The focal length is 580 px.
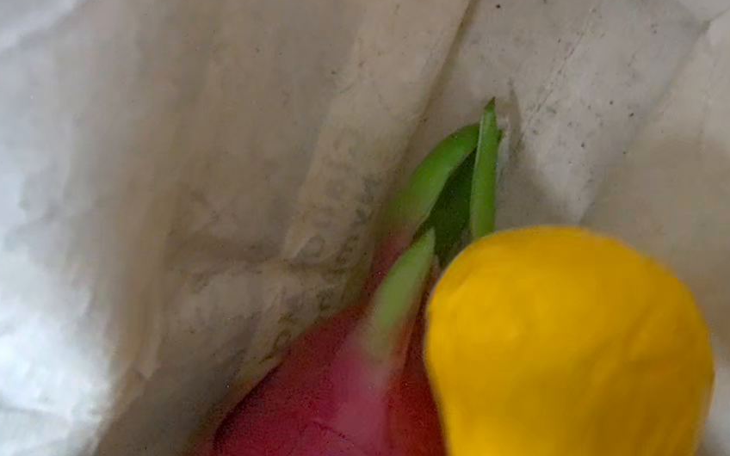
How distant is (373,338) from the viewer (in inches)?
6.11

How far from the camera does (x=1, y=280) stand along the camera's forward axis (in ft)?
0.265

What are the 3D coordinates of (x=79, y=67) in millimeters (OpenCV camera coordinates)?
(-32, -17, 73)

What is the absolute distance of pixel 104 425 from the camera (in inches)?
4.19

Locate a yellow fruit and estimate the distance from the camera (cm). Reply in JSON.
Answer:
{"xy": [562, 443], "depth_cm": 10.0}

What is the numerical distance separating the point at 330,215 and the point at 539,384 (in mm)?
97

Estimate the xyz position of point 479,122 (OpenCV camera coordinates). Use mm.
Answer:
(41, -34, 198)

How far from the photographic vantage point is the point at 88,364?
0.096 metres

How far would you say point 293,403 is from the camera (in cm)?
15.3

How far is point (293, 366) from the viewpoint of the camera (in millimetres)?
164

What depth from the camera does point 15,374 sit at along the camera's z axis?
3.61 inches

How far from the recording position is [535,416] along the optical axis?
0.102 metres
